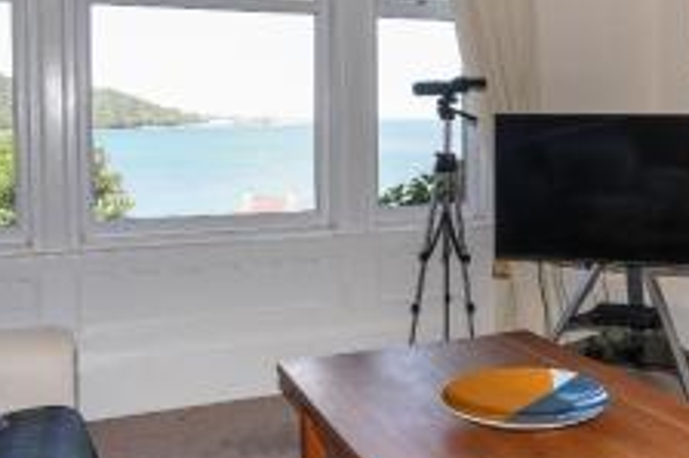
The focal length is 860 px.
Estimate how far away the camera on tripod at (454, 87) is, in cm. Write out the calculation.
Endpoints: (411, 90), (486, 81)
True size: about 33.1 cm
Size in pixels = sqrt((486 - 411)^2 + (90 - 81)^2) = 76 px
Depth = focal length * true size / size in pixels = 860 * 33.1 / 76 = 374.6 cm
